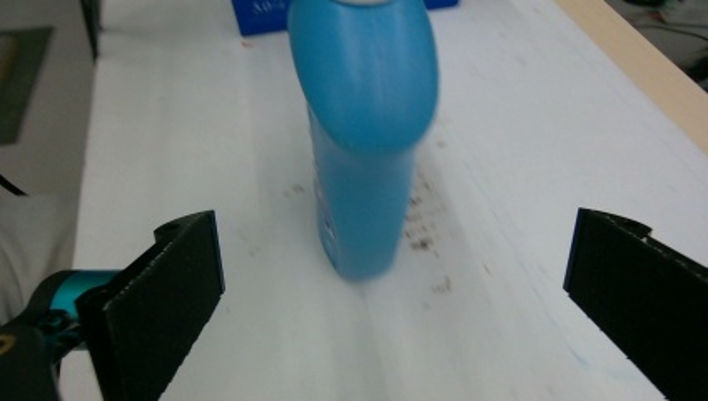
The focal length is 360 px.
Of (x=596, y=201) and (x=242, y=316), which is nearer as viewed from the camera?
(x=242, y=316)

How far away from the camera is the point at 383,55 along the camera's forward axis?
0.117m

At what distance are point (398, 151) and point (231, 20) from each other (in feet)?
1.158

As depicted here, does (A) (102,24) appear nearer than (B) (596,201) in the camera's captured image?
No

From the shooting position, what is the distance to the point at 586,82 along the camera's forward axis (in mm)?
351

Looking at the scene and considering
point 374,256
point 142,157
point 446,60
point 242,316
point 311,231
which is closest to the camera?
point 374,256

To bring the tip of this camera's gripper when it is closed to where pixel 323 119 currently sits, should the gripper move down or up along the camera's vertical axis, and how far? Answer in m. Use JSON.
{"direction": "up", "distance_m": 0.034}

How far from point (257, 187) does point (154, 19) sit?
260 millimetres

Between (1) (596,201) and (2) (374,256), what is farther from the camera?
(1) (596,201)

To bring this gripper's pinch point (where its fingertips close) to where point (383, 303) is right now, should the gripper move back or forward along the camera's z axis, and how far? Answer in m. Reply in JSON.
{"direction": "forward", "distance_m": 0.127}

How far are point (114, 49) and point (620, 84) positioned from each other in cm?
50.4

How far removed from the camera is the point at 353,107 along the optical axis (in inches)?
4.69

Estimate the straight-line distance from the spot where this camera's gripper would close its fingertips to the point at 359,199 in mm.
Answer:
45

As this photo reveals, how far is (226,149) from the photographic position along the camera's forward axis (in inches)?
11.91

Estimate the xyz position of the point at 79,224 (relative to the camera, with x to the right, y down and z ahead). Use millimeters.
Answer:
(-203, 18, 266)

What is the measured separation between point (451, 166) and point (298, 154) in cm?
12.7

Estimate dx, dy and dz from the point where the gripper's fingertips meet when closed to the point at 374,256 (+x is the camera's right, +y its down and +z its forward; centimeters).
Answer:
(0.4, 2.6, 10.0)

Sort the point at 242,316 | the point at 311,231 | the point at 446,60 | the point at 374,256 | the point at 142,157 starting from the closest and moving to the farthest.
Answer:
the point at 374,256, the point at 242,316, the point at 311,231, the point at 142,157, the point at 446,60

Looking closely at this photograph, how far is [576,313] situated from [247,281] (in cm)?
22.0

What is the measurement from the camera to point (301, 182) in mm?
287

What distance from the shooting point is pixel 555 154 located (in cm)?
30.5

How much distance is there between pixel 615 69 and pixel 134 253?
1.518 feet

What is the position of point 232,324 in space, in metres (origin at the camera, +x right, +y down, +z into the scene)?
(-0.077, 0.080, 0.232)

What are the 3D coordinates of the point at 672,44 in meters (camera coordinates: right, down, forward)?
(1.273, -0.623, 1.443)

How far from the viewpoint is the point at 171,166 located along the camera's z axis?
29.3 centimetres

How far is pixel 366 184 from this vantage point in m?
0.146

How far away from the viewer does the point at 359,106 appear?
0.119 metres
